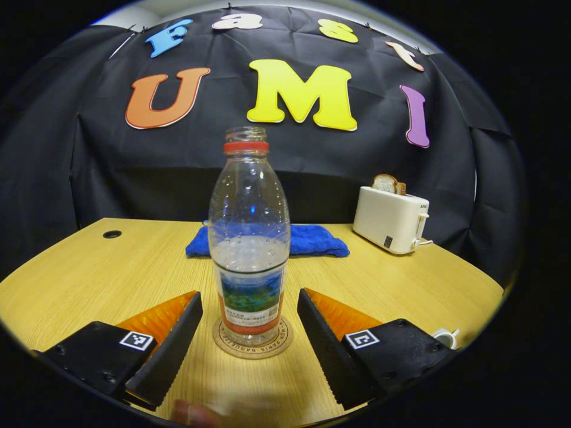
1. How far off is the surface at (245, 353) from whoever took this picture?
12.9 cm
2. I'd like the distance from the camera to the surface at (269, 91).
44.4 cm
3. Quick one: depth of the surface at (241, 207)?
10.9 cm
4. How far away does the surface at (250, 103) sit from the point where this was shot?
44.6 cm
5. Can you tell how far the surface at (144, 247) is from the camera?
31.9 cm
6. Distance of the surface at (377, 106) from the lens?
50.9 cm
